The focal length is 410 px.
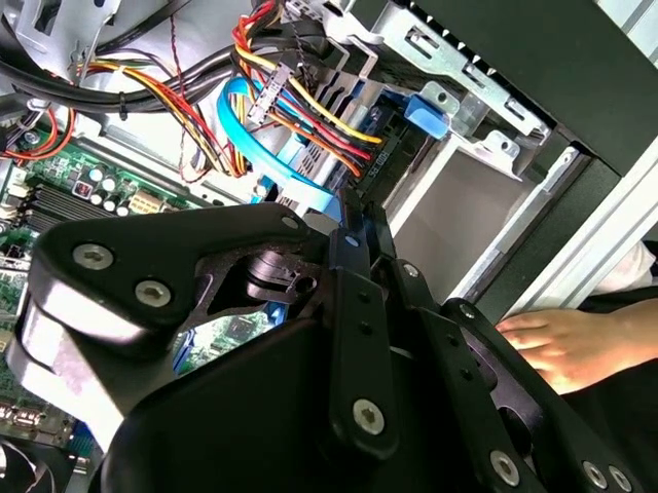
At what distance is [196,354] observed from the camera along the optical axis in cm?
35.9

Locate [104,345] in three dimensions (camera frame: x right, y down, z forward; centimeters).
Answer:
(-3.8, 1.7, 6.9)

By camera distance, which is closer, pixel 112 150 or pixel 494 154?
pixel 494 154

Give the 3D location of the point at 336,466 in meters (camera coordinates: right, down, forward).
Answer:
(0.001, 0.034, 0.062)

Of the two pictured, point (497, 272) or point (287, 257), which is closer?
point (287, 257)

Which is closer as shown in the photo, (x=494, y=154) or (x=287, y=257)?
(x=287, y=257)

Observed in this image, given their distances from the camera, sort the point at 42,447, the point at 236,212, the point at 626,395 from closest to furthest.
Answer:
the point at 236,212 < the point at 42,447 < the point at 626,395

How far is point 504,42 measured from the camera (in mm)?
135

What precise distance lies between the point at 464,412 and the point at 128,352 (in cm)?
6.1

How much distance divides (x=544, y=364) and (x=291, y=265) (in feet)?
1.242

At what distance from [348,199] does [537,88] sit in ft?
0.257

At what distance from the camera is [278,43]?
0.215m

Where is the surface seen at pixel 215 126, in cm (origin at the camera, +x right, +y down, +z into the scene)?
(-7.7, -8.1, 27.9)

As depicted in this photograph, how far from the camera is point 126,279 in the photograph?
0.071 metres

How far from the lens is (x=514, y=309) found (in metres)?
0.427

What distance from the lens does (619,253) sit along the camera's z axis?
16.38 inches

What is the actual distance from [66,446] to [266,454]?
1.233 ft

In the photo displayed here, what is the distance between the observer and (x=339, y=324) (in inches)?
3.27

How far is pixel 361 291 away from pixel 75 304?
58mm

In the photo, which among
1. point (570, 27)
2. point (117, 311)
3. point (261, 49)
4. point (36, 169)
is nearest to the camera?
point (117, 311)

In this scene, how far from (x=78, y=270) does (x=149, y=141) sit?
0.246 meters

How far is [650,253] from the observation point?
0.678 meters

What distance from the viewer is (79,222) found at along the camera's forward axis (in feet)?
0.252
